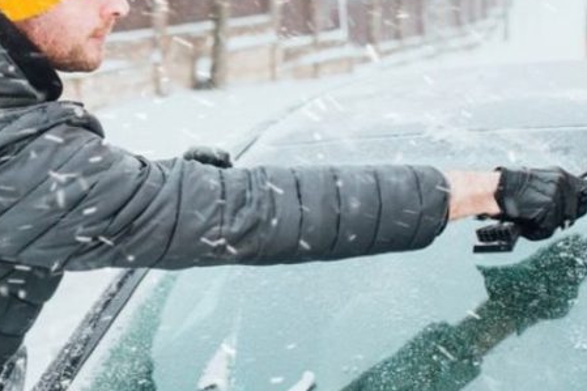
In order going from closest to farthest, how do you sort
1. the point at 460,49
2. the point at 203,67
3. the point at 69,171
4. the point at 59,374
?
the point at 69,171
the point at 59,374
the point at 203,67
the point at 460,49

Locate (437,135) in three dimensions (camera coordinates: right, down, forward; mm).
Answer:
(311, -130, 2757)

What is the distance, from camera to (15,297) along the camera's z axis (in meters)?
2.06

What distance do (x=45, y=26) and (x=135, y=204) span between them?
33cm

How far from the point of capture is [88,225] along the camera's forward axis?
6.18 ft

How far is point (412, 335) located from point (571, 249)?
0.34 metres

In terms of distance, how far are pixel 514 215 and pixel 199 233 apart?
0.52 meters

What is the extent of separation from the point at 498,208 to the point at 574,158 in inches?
21.9

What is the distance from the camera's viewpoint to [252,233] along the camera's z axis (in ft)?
6.45

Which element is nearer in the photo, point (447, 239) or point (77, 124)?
point (77, 124)

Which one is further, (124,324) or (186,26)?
(186,26)

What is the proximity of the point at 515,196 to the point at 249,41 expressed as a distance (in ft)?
68.8

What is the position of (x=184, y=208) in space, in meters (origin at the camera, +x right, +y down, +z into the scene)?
(-0.16, 0.02, 1.94)

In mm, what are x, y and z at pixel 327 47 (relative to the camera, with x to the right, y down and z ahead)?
(704, -3061, 26360)

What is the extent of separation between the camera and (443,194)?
2.01 meters

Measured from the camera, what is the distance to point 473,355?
7.18 ft

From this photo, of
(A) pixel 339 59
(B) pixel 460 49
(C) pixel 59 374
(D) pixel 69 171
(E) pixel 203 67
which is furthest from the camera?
(B) pixel 460 49

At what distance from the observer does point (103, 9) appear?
205cm

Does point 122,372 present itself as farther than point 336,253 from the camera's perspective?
Yes

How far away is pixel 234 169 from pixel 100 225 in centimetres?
26

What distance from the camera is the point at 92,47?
6.74 ft

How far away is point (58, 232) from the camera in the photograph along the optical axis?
1882mm

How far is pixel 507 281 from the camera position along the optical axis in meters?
2.31
